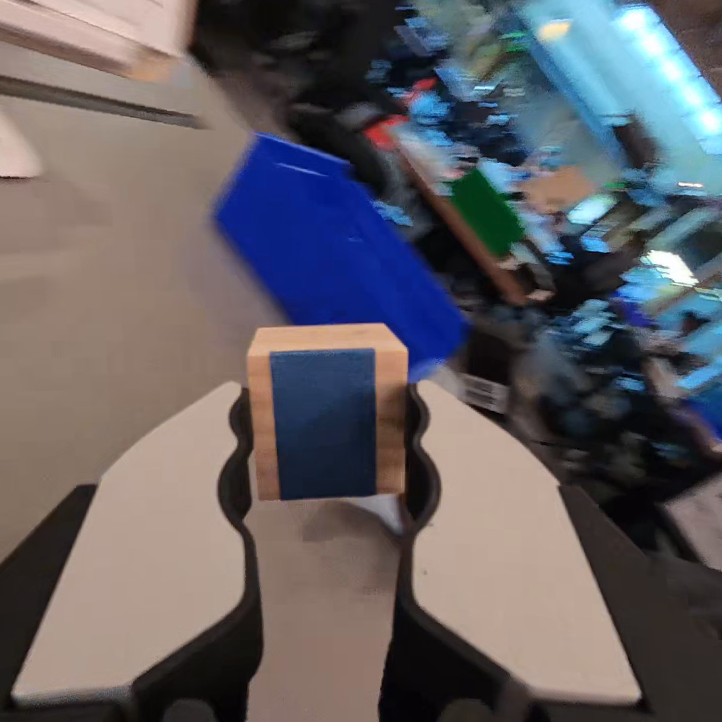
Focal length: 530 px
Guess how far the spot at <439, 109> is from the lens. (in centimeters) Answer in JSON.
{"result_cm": 515.2}

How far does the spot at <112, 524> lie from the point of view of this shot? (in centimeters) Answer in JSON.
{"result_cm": 7.9}

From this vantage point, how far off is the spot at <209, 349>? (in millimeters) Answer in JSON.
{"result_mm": 452}

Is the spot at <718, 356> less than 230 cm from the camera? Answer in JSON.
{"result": false}

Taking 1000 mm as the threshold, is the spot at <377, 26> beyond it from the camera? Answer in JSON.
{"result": true}

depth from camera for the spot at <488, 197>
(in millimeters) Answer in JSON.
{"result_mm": 1818}

